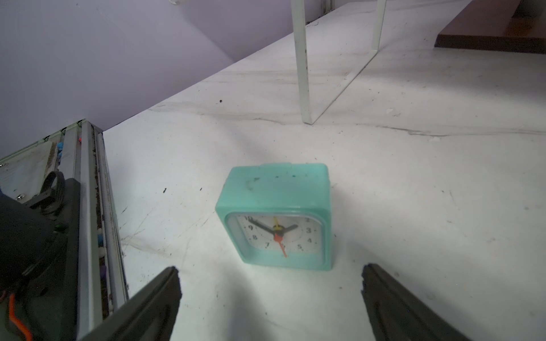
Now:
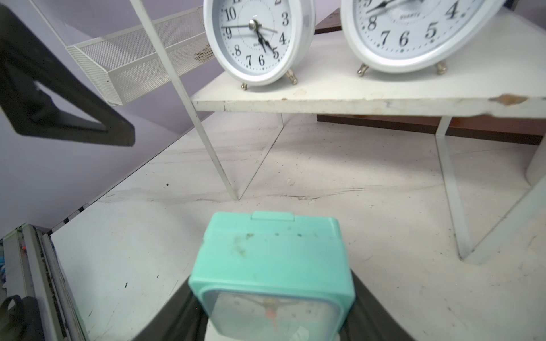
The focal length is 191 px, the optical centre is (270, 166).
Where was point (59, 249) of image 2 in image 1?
[107, 146]
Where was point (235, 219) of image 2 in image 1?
moved
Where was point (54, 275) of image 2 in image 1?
[99, 167]
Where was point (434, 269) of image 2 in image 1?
out of view
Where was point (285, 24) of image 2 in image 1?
out of view
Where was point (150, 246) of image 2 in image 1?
[195, 157]
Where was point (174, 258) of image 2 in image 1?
[222, 174]
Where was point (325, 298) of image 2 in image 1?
moved
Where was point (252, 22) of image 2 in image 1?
out of view
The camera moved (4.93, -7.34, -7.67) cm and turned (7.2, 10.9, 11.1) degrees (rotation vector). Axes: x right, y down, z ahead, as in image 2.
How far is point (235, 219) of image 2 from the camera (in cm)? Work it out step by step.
Match in image 1: it moved, so can't triangulate
Depth by eye ~ 8.7 cm
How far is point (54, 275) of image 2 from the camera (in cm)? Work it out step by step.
Match in image 1: (99, 167)
Lens distortion: small, but non-square pixels can throw off triangulation
Depth by eye ~ 29.4 cm
